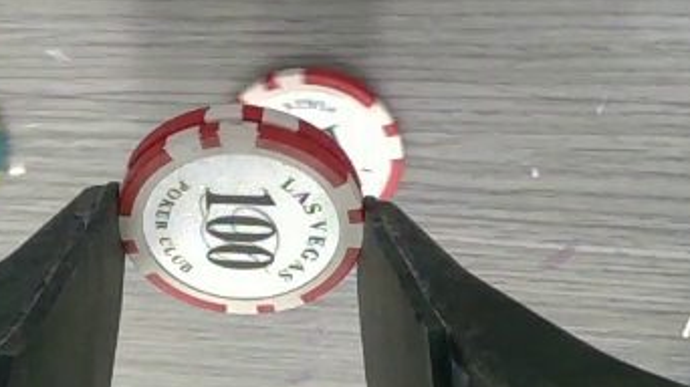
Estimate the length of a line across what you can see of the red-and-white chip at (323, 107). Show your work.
Actual size ≈ 3.4 cm
Edge pixels: (275, 71), (403, 167)
Size in the image = √((403 - 275)² + (167 - 71)²) = 160 px
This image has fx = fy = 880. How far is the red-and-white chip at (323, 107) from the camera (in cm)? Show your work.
Distance = focal length · actual size / size in the image = 880 · 3.4 / 160 = 18.7 cm
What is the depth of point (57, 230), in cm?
12.4
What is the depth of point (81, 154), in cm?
20.1
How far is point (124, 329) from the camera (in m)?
0.224
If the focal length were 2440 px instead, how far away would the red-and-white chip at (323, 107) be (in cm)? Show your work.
Distance = focal length · actual size / size in the image = 2440 · 3.4 / 160 = 51.9 cm
